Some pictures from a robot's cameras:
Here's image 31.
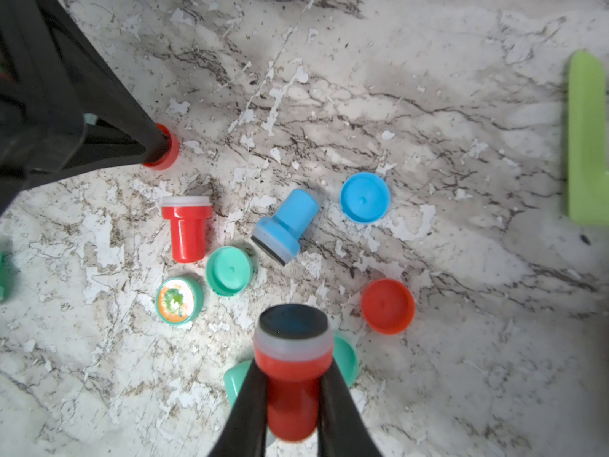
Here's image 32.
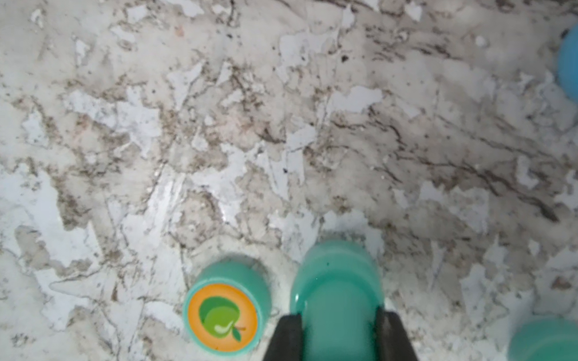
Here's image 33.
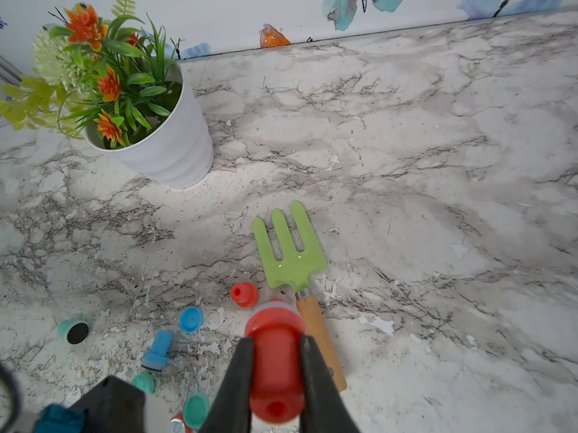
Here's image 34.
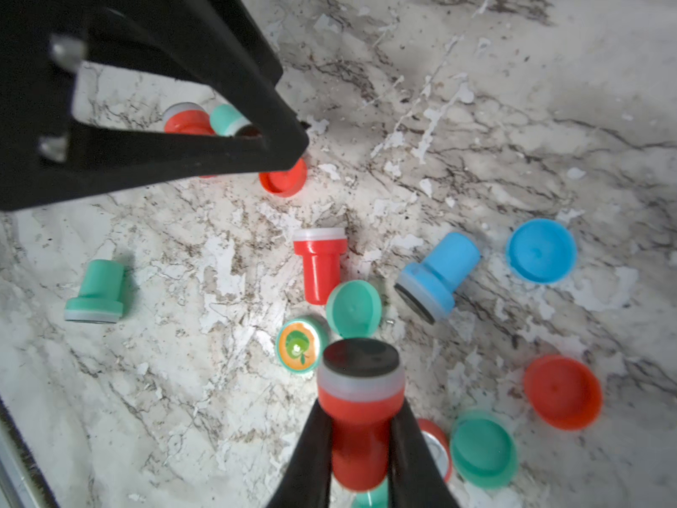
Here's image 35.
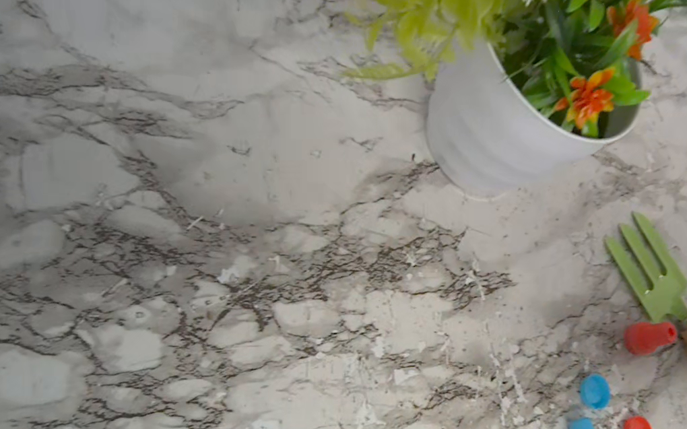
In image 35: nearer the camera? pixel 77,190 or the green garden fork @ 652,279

pixel 77,190

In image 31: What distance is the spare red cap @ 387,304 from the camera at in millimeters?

141

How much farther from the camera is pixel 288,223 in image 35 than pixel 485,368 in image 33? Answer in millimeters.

84

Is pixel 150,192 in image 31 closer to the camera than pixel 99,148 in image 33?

yes

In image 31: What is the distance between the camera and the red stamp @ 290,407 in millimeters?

76

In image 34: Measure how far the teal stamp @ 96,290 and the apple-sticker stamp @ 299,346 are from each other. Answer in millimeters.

129

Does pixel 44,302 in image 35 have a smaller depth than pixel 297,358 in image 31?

no

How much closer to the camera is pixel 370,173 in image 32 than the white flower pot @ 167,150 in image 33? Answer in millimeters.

141

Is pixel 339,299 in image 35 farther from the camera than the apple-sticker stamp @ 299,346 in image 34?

yes

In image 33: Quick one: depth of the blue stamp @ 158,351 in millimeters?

254

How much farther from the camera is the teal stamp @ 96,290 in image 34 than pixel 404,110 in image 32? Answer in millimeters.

71

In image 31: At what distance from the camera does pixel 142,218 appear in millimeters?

155

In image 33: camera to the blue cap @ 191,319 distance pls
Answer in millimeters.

273

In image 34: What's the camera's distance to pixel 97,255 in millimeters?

204

